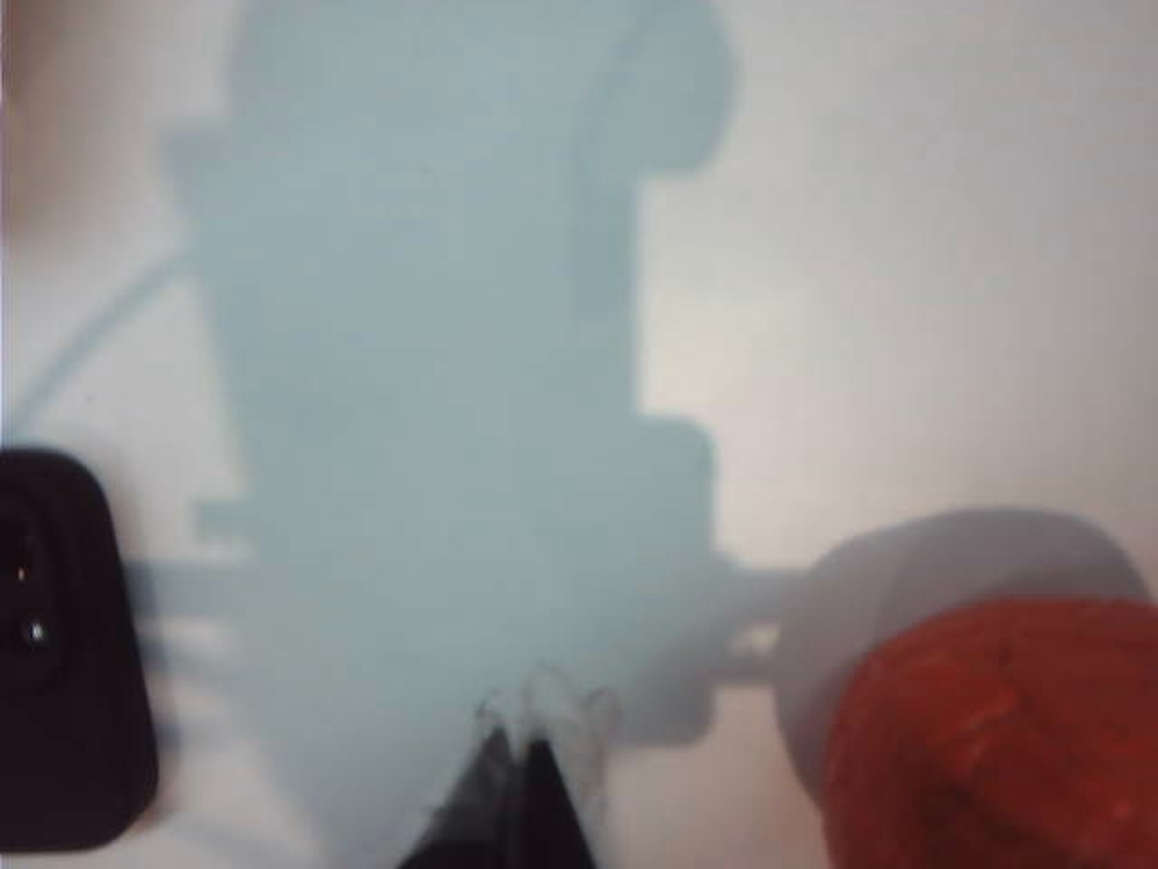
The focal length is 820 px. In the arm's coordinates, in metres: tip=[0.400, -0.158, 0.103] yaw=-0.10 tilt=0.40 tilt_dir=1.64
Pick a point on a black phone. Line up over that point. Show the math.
Black phone: at (78, 746)
Going straight down, the gripper lands at: (569, 601)
Offset right in the picture ≈ -0.092 m
Offset up in the picture ≈ -0.029 m
Picture right, in the arm's axes = (cos(yaw), sin(yaw)) = (cos(-0.10), sin(-0.10)) = (0.995, -0.100)
Picture up, in the arm's axes = (-sin(yaw), cos(yaw)) = (0.100, 0.995)
Move = offset right × picture right + offset up × picture up = -0.092 × (0.995, -0.100) + (-0.029) × (0.100, 0.995) = (-0.094, -0.020) m
Target = tip + move = (0.400, -0.158) + (-0.094, -0.020) = (0.306, -0.178) m
Distance to move = √((-0.094)² + (-0.020)²) = 0.096 m
Lined up before the move (within 0.02 m)? 0.096 ≥ 0.02, so no
